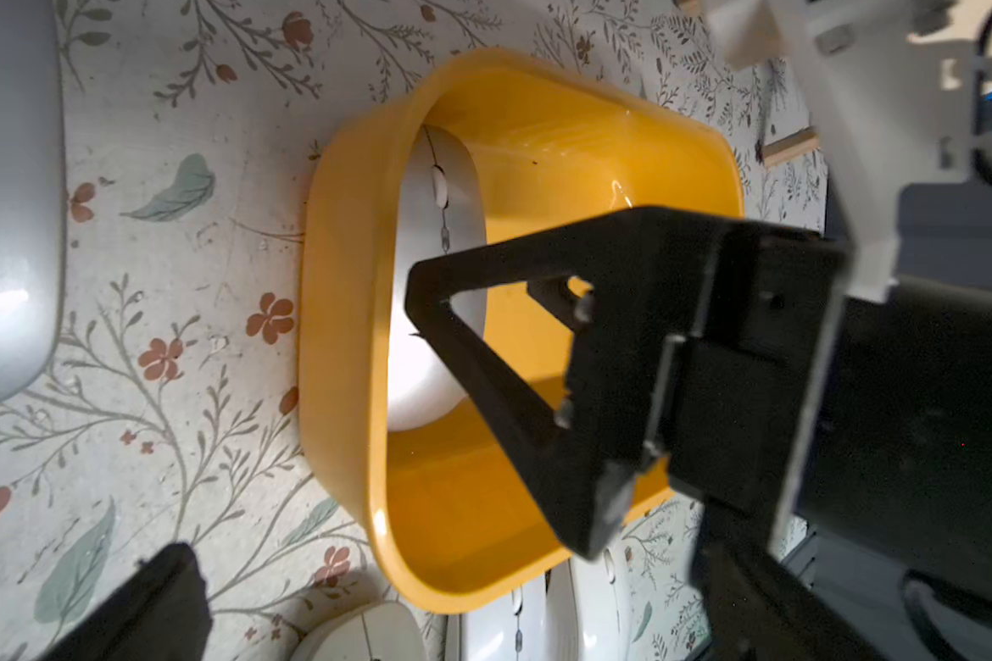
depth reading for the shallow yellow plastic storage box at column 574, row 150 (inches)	11
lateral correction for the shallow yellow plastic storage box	right
